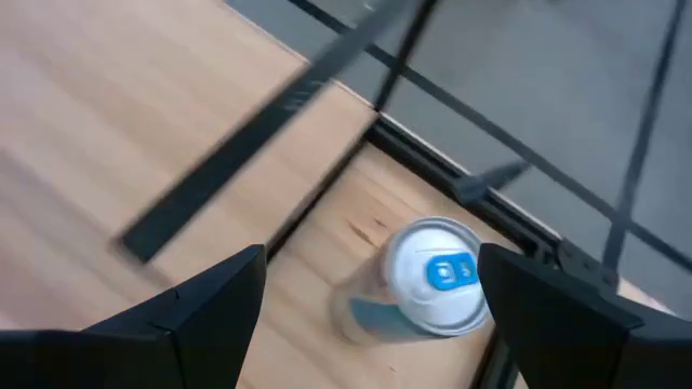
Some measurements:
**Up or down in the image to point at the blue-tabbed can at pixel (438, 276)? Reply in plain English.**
Down, in the image.

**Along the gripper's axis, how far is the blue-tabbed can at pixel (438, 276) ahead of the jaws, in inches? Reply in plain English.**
About 1.4 inches along the axis.

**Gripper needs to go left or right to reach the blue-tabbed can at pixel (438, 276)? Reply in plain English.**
I'm going with right.

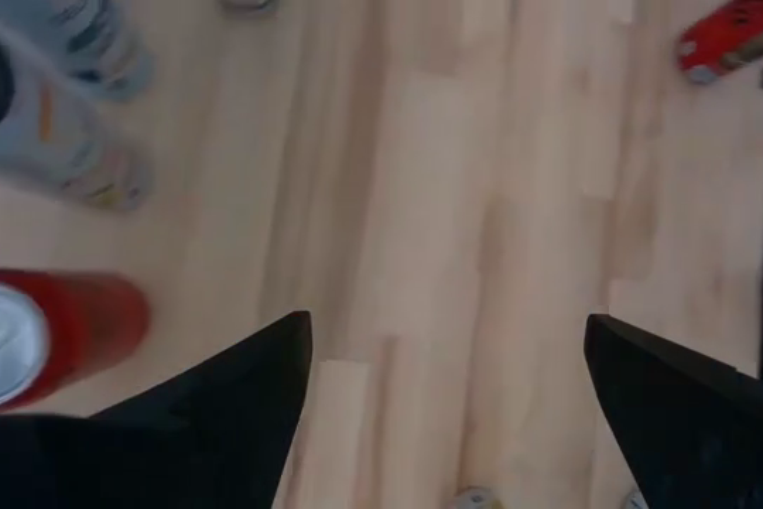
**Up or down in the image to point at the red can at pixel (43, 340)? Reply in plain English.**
Down, in the image.

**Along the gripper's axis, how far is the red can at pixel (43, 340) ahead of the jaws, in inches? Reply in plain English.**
About 2.9 inches along the axis.

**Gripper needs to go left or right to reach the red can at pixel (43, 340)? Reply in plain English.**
I'm going with left.

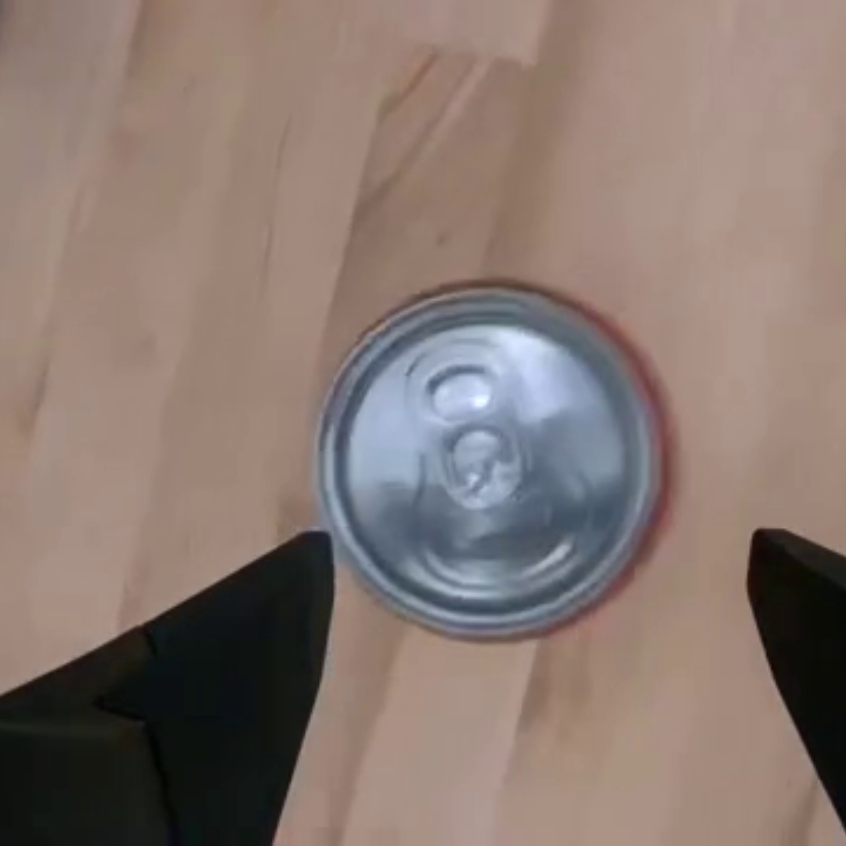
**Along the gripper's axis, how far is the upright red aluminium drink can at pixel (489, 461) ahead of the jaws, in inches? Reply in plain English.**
About 4.8 inches along the axis.

